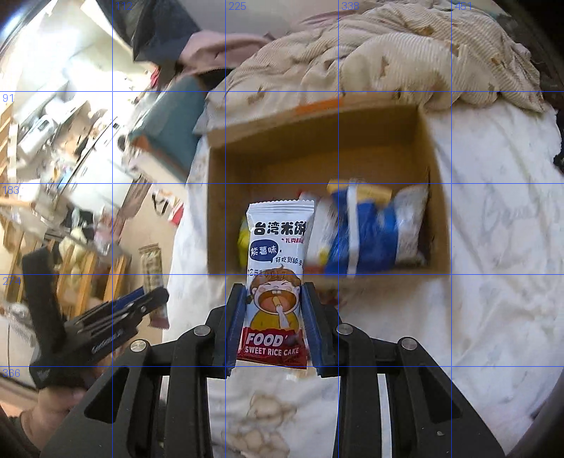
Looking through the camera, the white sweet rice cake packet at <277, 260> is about 12 cm away.
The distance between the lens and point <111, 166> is 203 cm.
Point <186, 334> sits 7 cm from the camera.
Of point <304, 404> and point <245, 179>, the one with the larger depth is point <245, 179>.
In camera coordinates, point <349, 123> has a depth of 22 cm.
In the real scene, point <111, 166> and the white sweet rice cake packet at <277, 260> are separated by 289 cm, point to point.
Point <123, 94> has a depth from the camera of 205 cm.
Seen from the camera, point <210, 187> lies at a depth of 28 cm.
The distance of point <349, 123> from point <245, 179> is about 19 cm.
